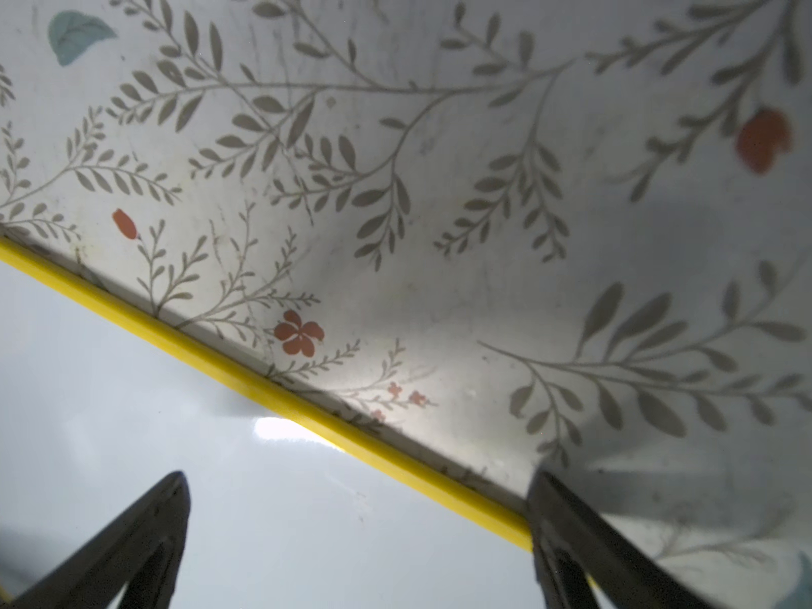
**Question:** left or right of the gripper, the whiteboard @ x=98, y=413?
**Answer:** Easy: left.

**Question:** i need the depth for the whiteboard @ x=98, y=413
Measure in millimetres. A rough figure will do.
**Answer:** That's 136 mm.

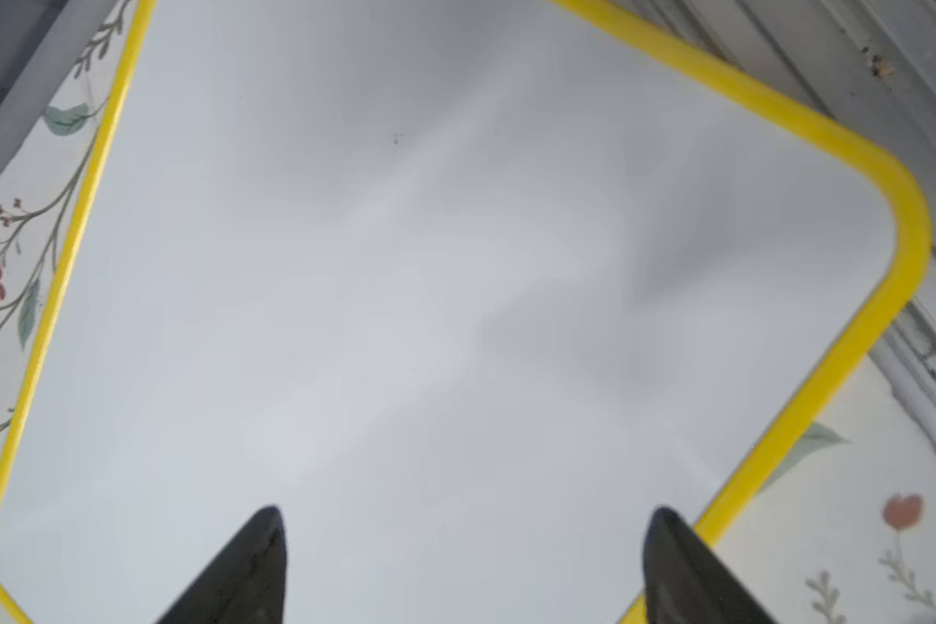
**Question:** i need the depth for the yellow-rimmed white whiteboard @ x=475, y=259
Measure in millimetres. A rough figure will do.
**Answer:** That's 139 mm.

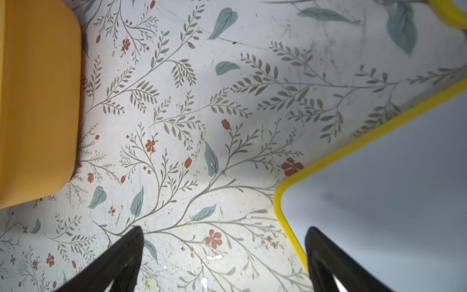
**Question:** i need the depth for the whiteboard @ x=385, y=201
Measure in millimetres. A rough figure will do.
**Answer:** That's 110 mm.

